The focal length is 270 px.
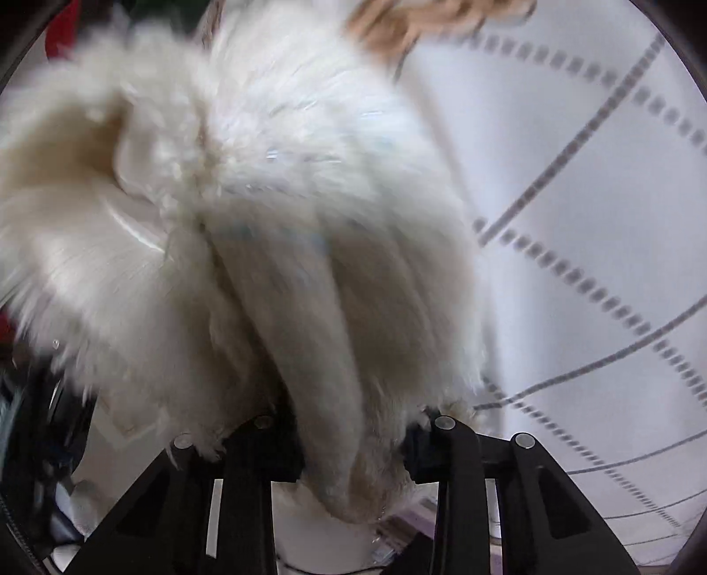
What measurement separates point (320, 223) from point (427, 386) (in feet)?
0.185

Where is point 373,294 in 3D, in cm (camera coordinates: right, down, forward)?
(0.5, -0.3, 7.3)

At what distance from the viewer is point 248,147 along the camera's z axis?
2.59 inches

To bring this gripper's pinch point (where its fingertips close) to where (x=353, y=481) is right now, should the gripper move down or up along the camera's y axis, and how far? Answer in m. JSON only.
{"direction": "down", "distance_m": 0.023}

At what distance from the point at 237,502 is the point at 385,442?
0.047 m

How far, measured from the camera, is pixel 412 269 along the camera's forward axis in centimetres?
7.2

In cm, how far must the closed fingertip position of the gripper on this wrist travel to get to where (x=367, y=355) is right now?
5.8

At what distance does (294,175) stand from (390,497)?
10.8 centimetres

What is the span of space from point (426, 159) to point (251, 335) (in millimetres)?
74

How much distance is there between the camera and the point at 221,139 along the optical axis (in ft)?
0.215

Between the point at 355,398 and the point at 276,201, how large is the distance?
0.190ft

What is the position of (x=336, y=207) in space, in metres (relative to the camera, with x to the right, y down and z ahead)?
(-0.005, -0.026, 0.068)

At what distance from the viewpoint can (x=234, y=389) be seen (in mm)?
82

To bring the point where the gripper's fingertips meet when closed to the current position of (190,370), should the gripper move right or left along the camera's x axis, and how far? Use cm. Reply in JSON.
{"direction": "left", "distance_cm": 5.9}

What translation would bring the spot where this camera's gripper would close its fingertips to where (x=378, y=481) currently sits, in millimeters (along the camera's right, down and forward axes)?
(7, 23, -51)

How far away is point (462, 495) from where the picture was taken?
47 millimetres

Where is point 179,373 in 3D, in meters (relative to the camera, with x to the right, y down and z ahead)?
(-0.063, 0.025, 0.081)

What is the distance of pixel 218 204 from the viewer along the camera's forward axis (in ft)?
0.216

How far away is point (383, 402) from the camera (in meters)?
0.077

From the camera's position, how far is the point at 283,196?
0.066 meters

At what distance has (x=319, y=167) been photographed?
67 millimetres
